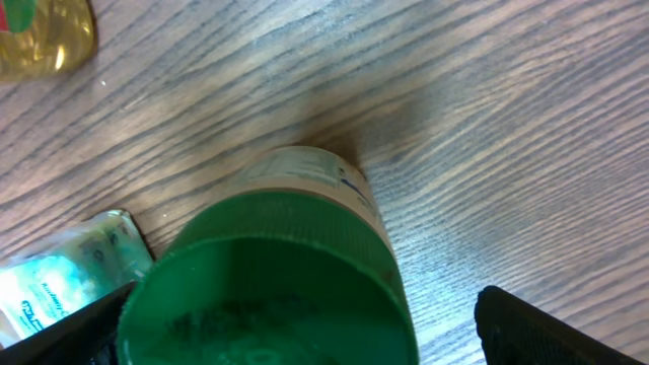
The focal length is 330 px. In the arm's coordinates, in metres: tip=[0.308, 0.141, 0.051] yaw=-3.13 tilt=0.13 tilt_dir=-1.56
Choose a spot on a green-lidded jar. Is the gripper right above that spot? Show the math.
Green-lidded jar: at (271, 288)
Spot straight below the gripper: (321, 219)
Error right in the picture ≈ -0.010 m
Error up in the picture ≈ 0.022 m (measured parallel to the ground, though from here the point appears below the landing spot)
Picture right, in the arm's axes = (cos(yaw), sin(yaw)) = (cos(-3.13), sin(-3.13)) = (-1.000, -0.012)
Picture up, in the arm's axes = (-sin(yaw), cos(yaw)) = (0.012, -1.000)
Move = error right × picture right + error up × picture up = -0.010 × (-1.000, -0.012) + 0.022 × (0.012, -1.000) = (0.010, -0.022) m
New position = tip + move = (0.308, 0.141) + (0.010, -0.022) = (0.318, 0.119) m
Length of the move = √(0.010² + (-0.022)²) = 0.024 m
Lined up (within 0.02 m)? 0.024 ≥ 0.02, so no
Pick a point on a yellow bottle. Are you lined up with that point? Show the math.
Yellow bottle: at (46, 25)
Spot straight below the gripper: (321, 219)
Error right in the picture ≈ -0.093 m
Error up in the picture ≈ 0.078 m
Picture right, in the arm's axes = (cos(yaw), sin(yaw)) = (cos(-3.13), sin(-3.13)) = (-1.000, -0.012)
Picture up, in the arm's axes = (-sin(yaw), cos(yaw)) = (0.012, -1.000)
Move = error right × picture right + error up × picture up = -0.093 × (-1.000, -0.012) + 0.078 × (0.012, -1.000) = (0.094, -0.077) m
New position = tip + move = (0.308, 0.141) + (0.094, -0.077) = (0.402, 0.064) m
Length of the move = √(0.094² + (-0.077)²) = 0.122 m
Lined up (within 0.02 m)? 0.122 ≥ 0.02, so no
